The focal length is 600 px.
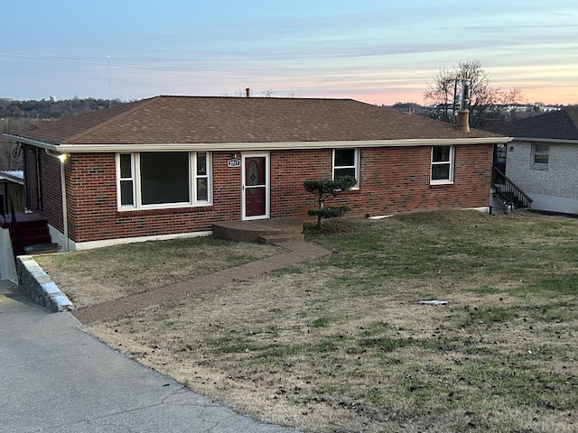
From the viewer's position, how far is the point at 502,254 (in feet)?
43.9

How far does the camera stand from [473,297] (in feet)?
30.5

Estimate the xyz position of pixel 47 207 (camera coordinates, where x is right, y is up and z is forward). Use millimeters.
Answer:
(-6796, 241, 16938)

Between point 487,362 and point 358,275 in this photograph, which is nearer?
point 487,362

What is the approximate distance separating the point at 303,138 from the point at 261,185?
185cm

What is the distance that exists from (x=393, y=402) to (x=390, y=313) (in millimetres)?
3198

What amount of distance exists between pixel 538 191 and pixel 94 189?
706 inches

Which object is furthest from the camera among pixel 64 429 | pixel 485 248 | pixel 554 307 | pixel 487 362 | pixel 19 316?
pixel 485 248

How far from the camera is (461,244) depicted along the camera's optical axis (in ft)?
48.8

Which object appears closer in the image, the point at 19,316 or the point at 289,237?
the point at 19,316

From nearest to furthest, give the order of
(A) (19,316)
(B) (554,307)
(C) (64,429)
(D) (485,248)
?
(C) (64,429)
(B) (554,307)
(A) (19,316)
(D) (485,248)

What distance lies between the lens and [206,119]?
57.5ft

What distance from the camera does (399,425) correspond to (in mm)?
4914

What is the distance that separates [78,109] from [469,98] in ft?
108

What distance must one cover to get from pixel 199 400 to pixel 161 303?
4.43m

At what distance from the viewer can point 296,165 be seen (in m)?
17.0

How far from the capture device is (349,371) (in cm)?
634

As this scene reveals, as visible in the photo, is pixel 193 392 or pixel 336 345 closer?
pixel 193 392

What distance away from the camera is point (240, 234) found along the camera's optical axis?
15086 millimetres

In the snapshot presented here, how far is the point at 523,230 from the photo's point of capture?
1741 cm

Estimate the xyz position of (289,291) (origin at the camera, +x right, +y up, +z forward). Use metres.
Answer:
(0.01, -1.31, 10.44)

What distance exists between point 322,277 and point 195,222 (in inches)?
210

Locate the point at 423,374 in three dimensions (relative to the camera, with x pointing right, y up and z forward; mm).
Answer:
(1339, -1583, 6012)
